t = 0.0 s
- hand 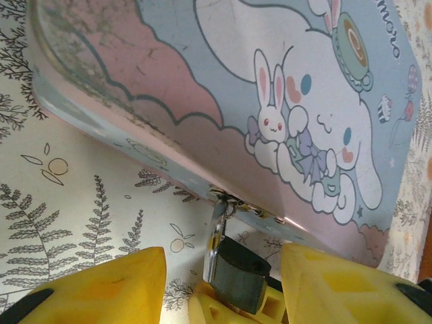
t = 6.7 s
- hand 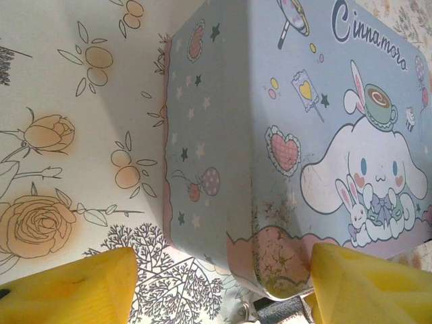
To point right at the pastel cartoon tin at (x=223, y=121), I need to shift 0.0cm left and 4.3cm up.
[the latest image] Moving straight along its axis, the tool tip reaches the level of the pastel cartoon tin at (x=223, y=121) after 2.4cm.
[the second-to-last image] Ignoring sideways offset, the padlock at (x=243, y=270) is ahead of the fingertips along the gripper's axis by 1.3cm.
